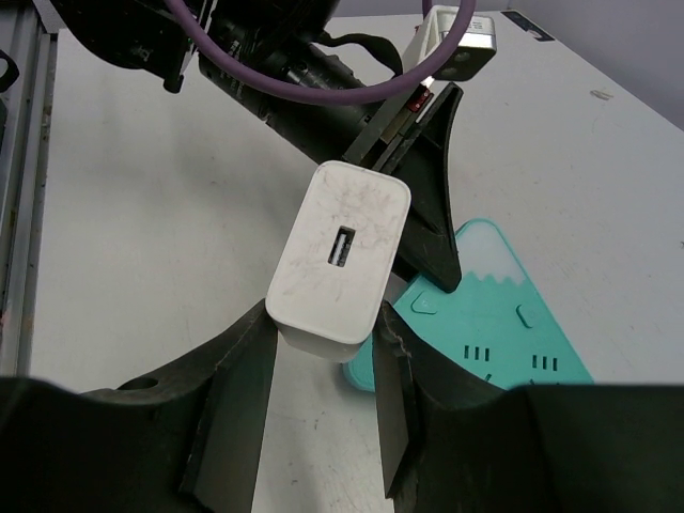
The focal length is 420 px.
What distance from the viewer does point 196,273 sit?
1.008ft

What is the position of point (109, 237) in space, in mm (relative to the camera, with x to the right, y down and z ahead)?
(-179, -19, 319)

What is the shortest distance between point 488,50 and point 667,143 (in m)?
0.377

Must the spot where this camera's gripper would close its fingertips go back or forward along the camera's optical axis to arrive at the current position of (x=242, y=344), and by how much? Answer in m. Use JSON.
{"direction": "back", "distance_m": 0.050}

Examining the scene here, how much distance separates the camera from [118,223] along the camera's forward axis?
328 millimetres

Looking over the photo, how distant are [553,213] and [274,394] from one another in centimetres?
30.5

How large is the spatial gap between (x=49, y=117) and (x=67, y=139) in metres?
0.045

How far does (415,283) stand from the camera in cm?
25.8

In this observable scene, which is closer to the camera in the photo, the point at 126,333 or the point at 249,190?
the point at 126,333

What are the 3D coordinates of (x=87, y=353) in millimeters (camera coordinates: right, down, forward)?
(-161, 57, 261)

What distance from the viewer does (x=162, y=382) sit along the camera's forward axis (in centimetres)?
7.6

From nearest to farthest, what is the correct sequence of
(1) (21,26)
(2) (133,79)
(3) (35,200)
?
(3) (35,200) → (2) (133,79) → (1) (21,26)

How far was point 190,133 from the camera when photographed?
410 millimetres

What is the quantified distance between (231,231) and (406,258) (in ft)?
0.515

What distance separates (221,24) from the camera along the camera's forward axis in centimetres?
22.9

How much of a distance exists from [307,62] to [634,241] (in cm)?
33.5

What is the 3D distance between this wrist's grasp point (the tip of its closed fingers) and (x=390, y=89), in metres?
0.112

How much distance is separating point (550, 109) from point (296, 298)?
52.2cm

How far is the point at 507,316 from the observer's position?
10.07 inches

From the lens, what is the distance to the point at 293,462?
0.235 meters

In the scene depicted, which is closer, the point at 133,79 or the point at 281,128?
the point at 281,128

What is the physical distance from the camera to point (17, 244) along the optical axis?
0.307m

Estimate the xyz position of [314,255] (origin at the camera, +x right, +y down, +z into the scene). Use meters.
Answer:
(-0.008, -0.002, 0.121)

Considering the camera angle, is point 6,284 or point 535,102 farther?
point 535,102

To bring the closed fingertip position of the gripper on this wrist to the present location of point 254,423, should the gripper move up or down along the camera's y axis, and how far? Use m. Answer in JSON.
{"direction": "down", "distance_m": 0.025}

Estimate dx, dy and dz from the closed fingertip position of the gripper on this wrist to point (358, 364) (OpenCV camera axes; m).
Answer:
(0.016, 0.043, 0.094)

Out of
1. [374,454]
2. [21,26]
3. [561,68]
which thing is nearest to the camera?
[374,454]
